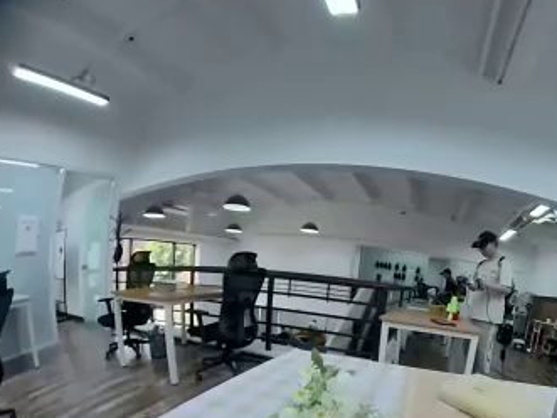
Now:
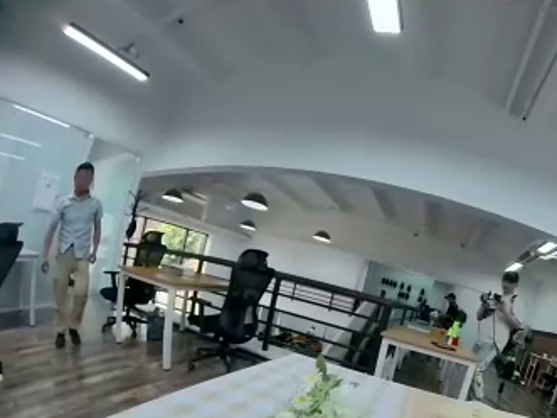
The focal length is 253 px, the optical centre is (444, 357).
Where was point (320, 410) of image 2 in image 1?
[320, 401]
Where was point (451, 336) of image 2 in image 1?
[451, 311]
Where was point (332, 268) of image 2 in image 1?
[324, 259]
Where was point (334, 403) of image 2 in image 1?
[332, 393]
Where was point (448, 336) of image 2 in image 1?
[448, 312]
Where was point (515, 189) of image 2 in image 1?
[499, 155]
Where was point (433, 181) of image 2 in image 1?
[413, 156]
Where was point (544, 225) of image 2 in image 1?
[533, 188]
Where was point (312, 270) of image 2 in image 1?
[304, 264]
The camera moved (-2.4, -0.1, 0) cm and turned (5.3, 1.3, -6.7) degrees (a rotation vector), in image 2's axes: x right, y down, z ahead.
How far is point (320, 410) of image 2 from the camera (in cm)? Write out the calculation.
Same point in image 1: (320, 401)
Lens distortion: too large to triangulate
Estimated depth ≈ 37.6 cm
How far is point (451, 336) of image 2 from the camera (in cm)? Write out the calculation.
Same point in image 1: (451, 311)
Lens distortion: small
Corrected for the turn = (451, 311) rotated by (-5.3, -1.3, 6.7) degrees = (449, 336)
Shift in x = 449 - 451 = -2 px, too small to triangulate
Estimated depth ≈ 254.8 cm
